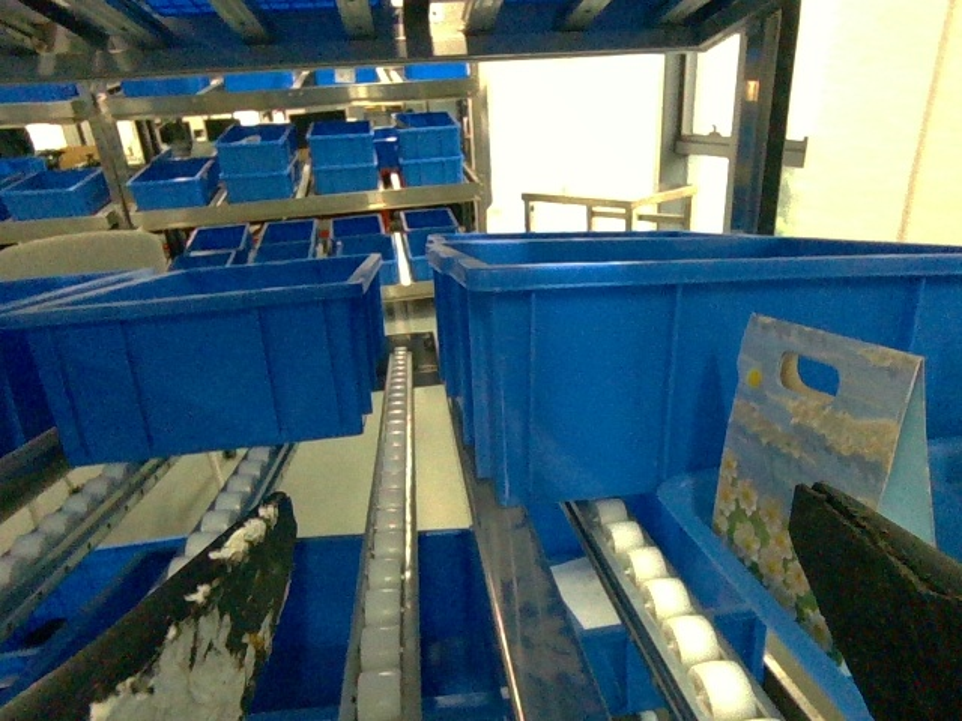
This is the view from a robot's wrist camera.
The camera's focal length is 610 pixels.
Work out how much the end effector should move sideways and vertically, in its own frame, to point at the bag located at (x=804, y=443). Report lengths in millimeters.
right by 148 millimeters, down by 118 millimeters

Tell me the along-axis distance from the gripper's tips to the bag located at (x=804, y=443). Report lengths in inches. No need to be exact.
around 7 inches

